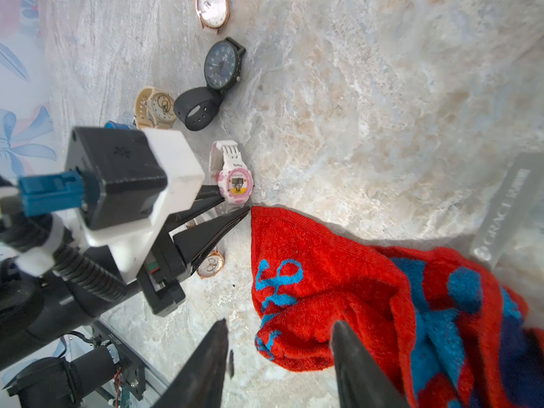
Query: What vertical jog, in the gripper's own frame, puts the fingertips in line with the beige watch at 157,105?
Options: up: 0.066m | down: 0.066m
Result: up: 0.066m
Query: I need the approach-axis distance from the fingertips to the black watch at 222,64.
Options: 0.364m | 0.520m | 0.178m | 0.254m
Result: 0.178m
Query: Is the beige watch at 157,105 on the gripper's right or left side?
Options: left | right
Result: left
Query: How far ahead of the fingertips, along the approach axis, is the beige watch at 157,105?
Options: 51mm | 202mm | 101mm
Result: 202mm
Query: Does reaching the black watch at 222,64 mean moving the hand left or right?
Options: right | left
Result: left
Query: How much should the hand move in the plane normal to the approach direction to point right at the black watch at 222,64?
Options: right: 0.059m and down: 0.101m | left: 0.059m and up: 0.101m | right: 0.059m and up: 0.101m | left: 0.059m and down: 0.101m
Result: left: 0.059m and up: 0.101m
